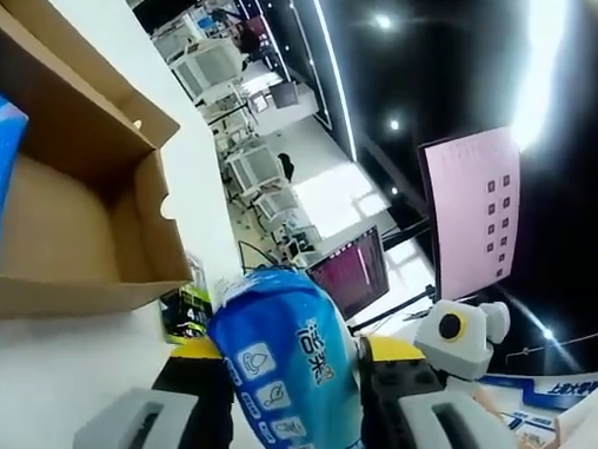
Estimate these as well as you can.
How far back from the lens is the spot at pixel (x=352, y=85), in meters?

3.800 m

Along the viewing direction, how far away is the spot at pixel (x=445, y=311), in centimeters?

18.6 cm

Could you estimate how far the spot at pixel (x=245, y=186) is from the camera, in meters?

2.917 m

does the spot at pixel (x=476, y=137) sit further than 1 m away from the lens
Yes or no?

no

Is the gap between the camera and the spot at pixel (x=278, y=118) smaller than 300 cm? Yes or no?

no

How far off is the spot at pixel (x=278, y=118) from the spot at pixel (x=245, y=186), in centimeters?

347.6 cm

